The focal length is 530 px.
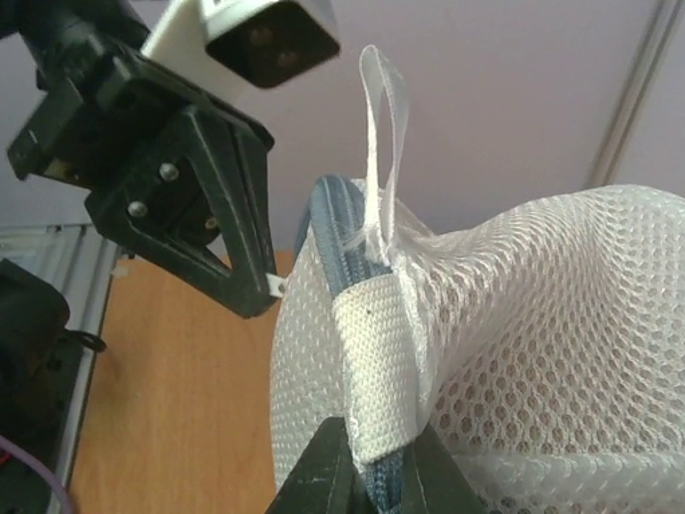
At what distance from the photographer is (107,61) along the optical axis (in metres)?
0.193

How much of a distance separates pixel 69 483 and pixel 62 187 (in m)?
0.387

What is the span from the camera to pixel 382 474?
7.6cm

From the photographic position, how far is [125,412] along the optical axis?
1.609 ft

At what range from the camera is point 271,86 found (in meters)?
0.237

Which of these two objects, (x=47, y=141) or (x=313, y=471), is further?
(x=47, y=141)

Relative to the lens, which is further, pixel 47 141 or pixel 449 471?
pixel 47 141

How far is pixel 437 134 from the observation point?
69.1 cm

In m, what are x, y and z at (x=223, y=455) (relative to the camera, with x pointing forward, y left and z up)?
(0.459, 0.103, -0.172)

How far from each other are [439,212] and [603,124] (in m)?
0.262

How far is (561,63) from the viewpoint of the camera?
65.9 cm

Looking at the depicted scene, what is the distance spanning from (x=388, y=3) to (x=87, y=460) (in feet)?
1.771

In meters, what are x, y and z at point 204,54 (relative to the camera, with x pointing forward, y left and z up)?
(0.213, 0.055, 0.081)

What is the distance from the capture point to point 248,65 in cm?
22.0

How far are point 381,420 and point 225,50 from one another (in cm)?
17.7

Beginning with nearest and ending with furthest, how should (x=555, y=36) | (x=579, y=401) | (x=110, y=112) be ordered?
(x=579, y=401) < (x=110, y=112) < (x=555, y=36)

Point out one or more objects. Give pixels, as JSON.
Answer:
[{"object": "mesh", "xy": [599, 372]}]

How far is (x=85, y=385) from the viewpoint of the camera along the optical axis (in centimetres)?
50.9
